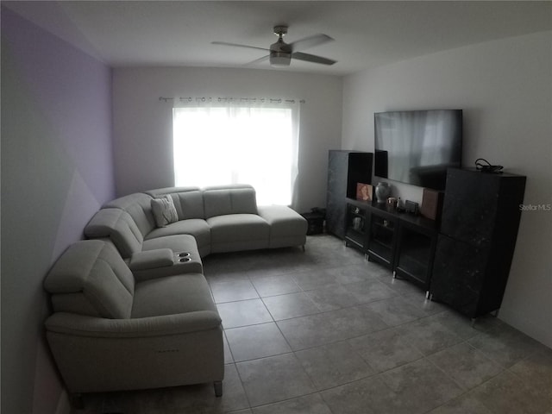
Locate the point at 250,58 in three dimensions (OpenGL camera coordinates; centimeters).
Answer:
(-30, 177, -372)

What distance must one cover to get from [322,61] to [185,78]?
2.31 metres

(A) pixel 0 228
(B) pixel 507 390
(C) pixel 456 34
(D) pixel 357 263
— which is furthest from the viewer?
(D) pixel 357 263

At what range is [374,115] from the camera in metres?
4.16

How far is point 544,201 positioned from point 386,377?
1841 millimetres

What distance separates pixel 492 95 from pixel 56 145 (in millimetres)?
3559

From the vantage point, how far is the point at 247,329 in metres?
2.66

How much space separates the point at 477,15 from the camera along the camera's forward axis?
2.19 meters

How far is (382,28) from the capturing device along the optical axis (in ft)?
8.27

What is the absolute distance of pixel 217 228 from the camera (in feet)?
13.0

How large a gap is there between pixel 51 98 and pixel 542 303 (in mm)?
4003

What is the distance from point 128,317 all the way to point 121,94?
3.30 metres

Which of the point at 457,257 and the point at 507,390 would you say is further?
the point at 457,257

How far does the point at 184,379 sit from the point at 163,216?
2354mm

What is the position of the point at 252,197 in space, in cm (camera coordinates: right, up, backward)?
(-35, 15, -457)

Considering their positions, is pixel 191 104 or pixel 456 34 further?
pixel 191 104

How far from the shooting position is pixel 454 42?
2.91 meters

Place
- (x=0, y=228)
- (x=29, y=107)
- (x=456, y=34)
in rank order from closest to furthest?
(x=0, y=228) → (x=29, y=107) → (x=456, y=34)

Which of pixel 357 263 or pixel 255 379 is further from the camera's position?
pixel 357 263

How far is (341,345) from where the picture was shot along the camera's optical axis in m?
2.48

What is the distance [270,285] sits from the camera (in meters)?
3.43

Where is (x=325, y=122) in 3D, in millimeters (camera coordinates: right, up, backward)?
(812, 1391, -5113)

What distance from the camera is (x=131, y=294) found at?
233 centimetres
